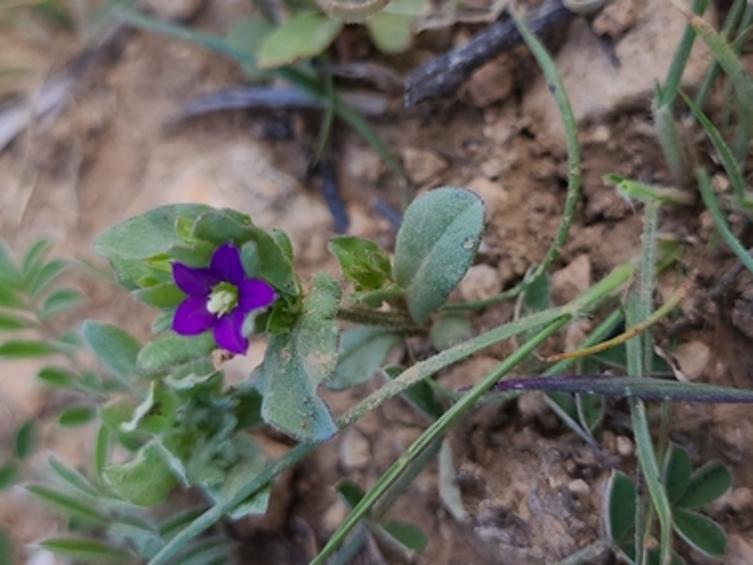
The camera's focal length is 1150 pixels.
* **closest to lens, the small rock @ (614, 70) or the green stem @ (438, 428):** The green stem.
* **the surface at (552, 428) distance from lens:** 129 mm.
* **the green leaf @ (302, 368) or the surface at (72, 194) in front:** The green leaf @ (302, 368).
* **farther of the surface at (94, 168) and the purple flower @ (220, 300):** The surface at (94, 168).
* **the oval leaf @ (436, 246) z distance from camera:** 114 mm.
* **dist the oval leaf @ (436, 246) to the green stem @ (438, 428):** 18 mm.
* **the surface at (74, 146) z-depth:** 165 mm.
